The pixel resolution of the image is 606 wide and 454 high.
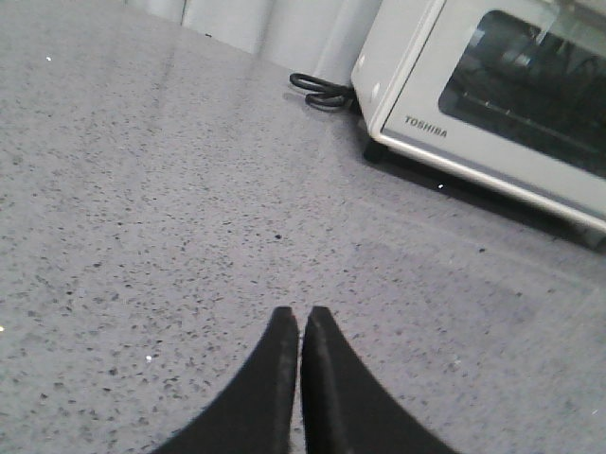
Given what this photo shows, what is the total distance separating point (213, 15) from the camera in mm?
607

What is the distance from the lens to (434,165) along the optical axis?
1.382ft

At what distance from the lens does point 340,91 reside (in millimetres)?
571

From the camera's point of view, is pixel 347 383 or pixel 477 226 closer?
pixel 347 383

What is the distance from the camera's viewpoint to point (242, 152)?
355 mm

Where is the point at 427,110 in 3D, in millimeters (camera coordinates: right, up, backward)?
(106, 84, -400)

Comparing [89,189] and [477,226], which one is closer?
[89,189]

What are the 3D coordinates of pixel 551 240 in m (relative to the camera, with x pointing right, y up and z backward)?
(0.241, -0.032, -0.458)

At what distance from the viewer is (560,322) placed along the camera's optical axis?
321 mm

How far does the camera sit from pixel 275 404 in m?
0.072

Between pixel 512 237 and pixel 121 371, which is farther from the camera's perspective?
pixel 512 237

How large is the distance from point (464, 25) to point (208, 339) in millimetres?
311

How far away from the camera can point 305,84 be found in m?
0.561

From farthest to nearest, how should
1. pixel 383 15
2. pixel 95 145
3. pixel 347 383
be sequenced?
pixel 383 15, pixel 95 145, pixel 347 383

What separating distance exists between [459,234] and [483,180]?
6.6 centimetres

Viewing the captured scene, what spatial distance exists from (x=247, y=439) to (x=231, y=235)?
0.199 metres

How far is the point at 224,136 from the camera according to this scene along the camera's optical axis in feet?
1.200

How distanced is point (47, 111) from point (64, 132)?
0.027m

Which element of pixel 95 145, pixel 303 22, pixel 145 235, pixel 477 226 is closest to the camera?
pixel 145 235

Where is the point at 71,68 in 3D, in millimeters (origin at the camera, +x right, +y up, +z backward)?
(-179, 108, -363)

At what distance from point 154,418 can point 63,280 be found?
7.0cm

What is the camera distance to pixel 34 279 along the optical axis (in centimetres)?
18.3

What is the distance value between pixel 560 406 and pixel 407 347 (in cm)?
8.8
